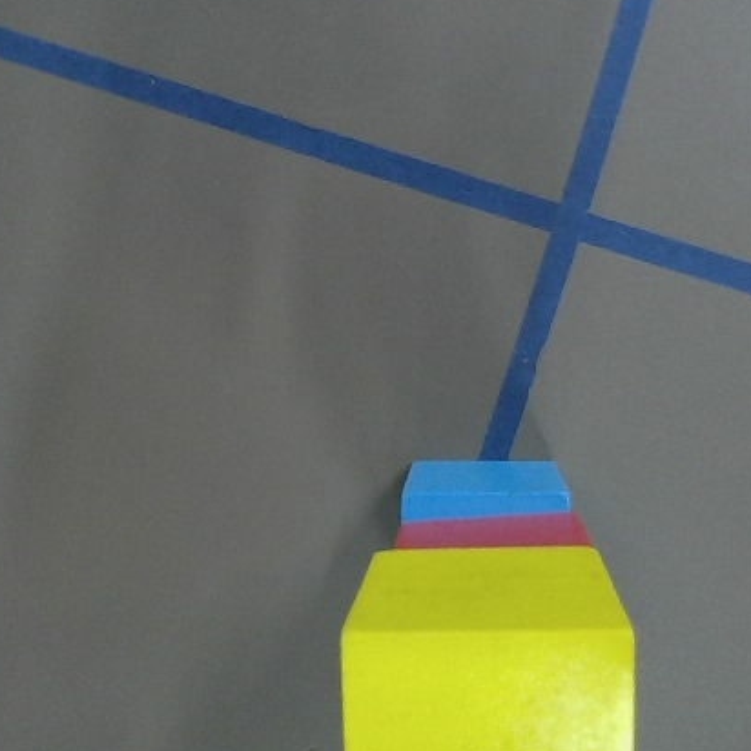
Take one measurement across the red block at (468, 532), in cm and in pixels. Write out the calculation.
True size ≈ 4.9 cm
Opposite edges: (397, 535), (583, 528)
Apparent size = √((583 - 397)² + (535 - 528)²) = 186 px
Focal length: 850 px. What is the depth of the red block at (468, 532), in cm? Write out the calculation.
Depth = focal length · true size / apparent size = 850 · 4.9 / 186 = 22.4 cm
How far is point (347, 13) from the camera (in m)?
0.28
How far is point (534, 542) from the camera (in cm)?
20.9
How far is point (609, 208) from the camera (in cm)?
28.4
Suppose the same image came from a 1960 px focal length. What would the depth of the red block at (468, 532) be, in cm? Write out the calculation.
Depth = focal length · true size / apparent size = 1960 · 4.9 / 186 = 51.6 cm
